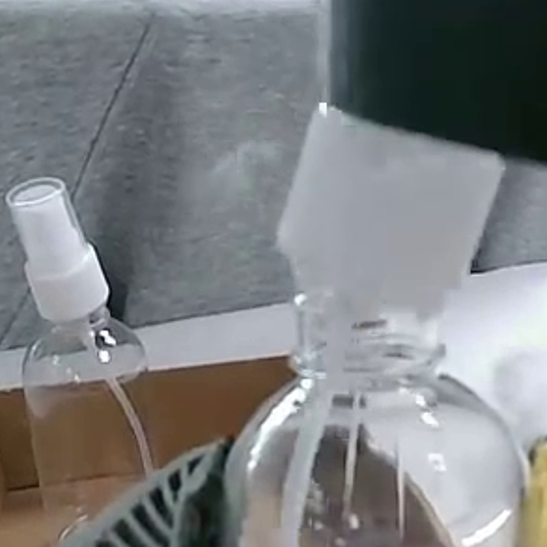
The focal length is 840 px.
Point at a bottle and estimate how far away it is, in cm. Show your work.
Position in the image: (75, 406)
Endpoints: (23, 362), (141, 344)
Span in the image = √((141 − 23)² + (362 − 344)²) = 119 px
Actual span ≈ 4.1 cm
Depth = focal length × actual span ÷ span in the image = 840 × 4.1 ÷ 119 = 28.9 cm
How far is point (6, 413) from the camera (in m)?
0.379
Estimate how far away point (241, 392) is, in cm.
38.1
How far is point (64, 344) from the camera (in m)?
0.292
